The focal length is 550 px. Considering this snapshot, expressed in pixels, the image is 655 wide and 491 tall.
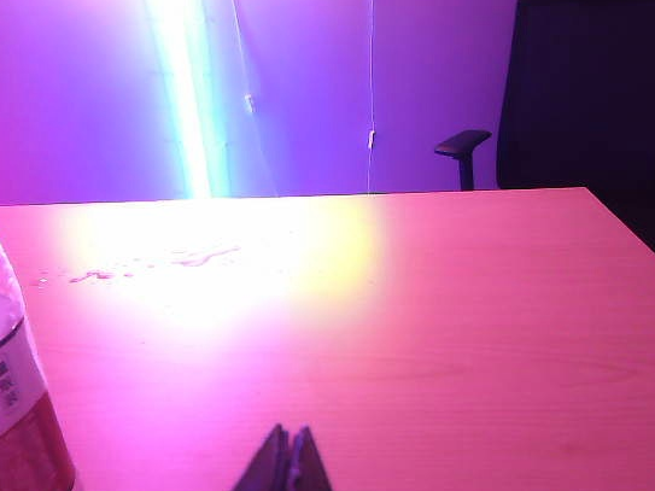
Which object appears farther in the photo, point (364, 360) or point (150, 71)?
point (150, 71)

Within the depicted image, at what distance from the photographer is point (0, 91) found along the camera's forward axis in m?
1.904

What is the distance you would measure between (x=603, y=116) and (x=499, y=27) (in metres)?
0.471

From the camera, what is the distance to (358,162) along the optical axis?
1.896m

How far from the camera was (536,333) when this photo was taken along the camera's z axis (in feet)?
1.381

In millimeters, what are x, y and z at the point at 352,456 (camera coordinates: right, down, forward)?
(15, 123, 324)

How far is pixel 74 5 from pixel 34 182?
2.146ft

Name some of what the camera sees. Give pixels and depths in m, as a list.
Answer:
- bottle [0,432]: 0.227 m
- dark office chair [603,81]: 1.409 m

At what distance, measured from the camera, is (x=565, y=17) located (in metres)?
1.426

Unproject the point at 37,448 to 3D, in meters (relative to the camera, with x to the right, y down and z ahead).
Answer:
(-0.125, 0.087, 0.243)

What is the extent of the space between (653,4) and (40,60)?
1838mm

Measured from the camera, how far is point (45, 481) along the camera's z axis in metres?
0.249

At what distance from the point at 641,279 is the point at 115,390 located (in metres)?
0.445

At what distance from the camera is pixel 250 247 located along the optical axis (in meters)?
0.605

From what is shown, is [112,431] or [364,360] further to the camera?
[364,360]

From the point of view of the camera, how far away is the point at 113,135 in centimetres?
193.4

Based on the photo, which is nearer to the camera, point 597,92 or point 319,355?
point 319,355

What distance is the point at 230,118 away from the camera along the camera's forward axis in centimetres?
188.3
